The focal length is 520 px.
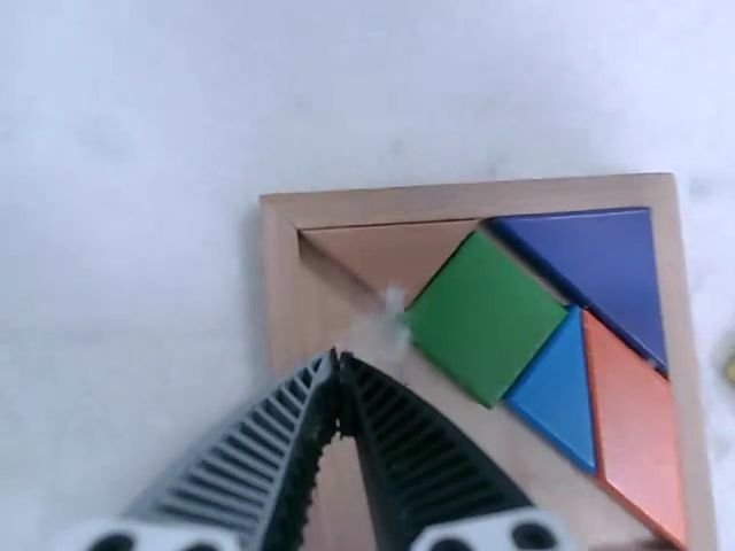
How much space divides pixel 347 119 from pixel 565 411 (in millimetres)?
92

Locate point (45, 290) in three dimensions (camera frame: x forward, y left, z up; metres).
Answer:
(0.124, 0.073, -0.005)

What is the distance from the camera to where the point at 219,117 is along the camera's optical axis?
12.9 centimetres

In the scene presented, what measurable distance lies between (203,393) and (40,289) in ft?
0.15

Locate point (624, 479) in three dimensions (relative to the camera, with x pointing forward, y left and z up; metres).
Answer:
(0.136, -0.070, -0.055)

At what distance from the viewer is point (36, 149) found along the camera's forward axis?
0.407ft

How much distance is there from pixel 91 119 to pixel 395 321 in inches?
3.48

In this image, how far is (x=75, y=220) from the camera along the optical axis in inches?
4.92

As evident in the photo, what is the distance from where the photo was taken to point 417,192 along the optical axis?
0.430ft

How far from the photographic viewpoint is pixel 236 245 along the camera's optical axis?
13.0 cm

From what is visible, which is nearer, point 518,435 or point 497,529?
point 497,529

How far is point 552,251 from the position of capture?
13.4 centimetres

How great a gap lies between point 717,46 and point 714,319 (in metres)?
0.08

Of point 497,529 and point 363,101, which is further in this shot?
point 363,101

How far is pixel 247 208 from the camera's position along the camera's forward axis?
0.427ft

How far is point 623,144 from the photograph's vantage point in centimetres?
14.4

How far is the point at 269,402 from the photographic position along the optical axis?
0.339 ft

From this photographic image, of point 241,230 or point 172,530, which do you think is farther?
point 241,230

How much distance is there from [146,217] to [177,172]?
13mm

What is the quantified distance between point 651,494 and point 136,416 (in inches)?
5.25

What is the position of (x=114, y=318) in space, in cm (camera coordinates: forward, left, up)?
(12.6, 5.8, -1.2)
